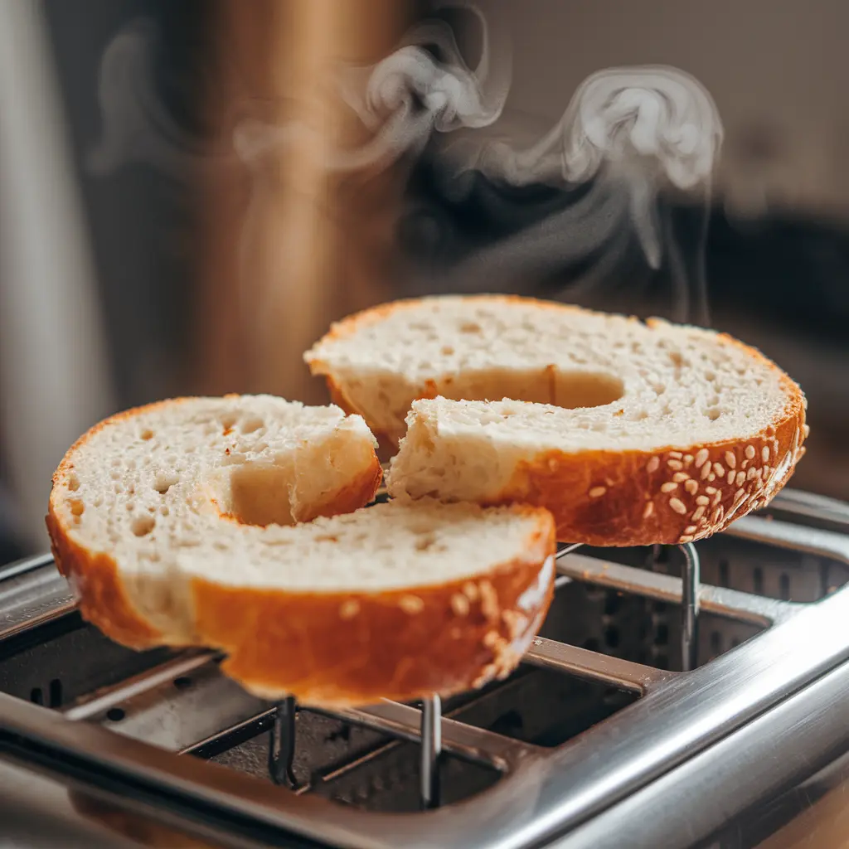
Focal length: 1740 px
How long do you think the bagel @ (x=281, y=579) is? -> 9.5 cm
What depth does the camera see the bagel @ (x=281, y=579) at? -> 31.2 cm
